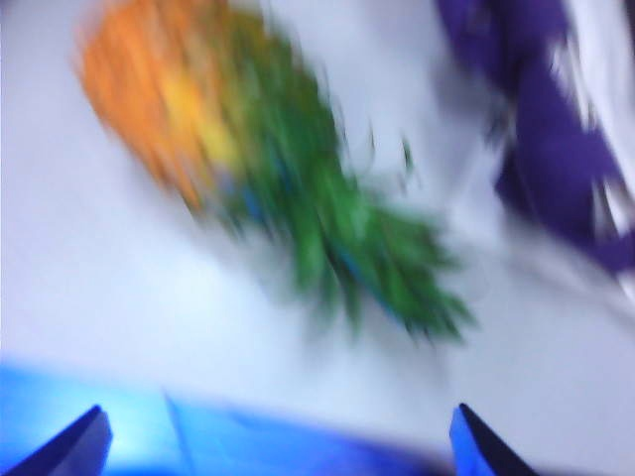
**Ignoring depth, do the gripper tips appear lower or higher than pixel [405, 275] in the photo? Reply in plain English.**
The gripper tips are lower in the photo.

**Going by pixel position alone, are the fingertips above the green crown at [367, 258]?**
No.

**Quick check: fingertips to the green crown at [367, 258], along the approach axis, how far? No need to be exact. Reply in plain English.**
Looking down the gripper's axis, the fingertips are behind the green crown at [367, 258] by 11 cm.

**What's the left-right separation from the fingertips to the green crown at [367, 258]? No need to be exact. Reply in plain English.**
The left-right offset of the green crown at [367, 258] with respect to the end effector is 3 cm right.

